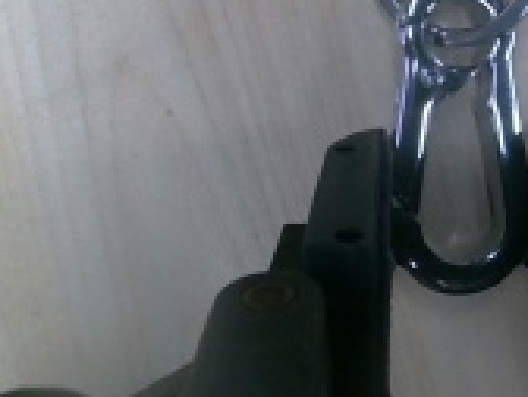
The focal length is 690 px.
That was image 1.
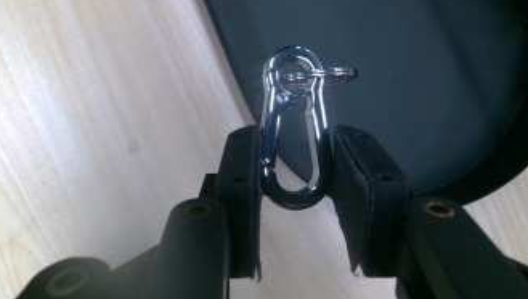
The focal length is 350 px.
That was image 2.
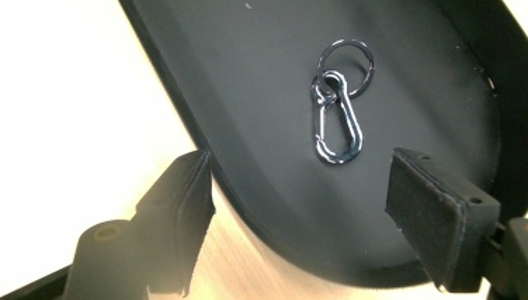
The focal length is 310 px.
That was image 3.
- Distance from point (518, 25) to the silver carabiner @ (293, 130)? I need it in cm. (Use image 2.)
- Roughly 12.9 cm.
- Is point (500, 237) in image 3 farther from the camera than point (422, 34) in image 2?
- No.
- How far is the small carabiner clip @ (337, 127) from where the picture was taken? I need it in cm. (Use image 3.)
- Roughly 16.0 cm.
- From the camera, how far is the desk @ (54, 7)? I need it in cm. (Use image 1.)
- Roughly 12.1 cm.
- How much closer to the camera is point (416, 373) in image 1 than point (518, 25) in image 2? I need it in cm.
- 5.9 cm.
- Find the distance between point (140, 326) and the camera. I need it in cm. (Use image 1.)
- Roughly 12.8 cm.
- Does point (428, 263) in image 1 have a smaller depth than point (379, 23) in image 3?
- Yes.
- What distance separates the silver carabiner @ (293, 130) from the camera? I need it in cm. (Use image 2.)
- Roughly 18.3 cm.
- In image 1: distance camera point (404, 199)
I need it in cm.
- Roughly 9.0 cm.
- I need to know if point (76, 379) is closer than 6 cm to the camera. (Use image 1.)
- No.
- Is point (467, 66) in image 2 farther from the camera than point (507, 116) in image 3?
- Yes.
